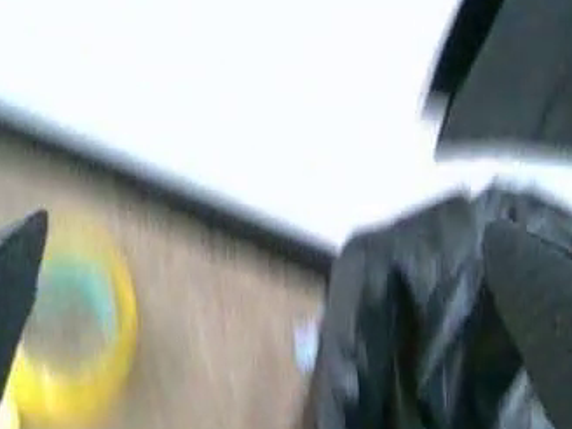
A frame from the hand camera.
* **real distance the point at (x=117, y=107) to the point at (x=558, y=40):** 35.6 centimeters
* **real distance the point at (x=557, y=70) to the point at (x=241, y=264):** 28.0 centimeters
* **the point at (x=363, y=27) camera depth:** 44.3 centimeters
* **the point at (x=241, y=264) depth:** 53.4 centimeters
* **est. distance the point at (x=426, y=46) to the point at (x=297, y=300):** 20.6 centimeters
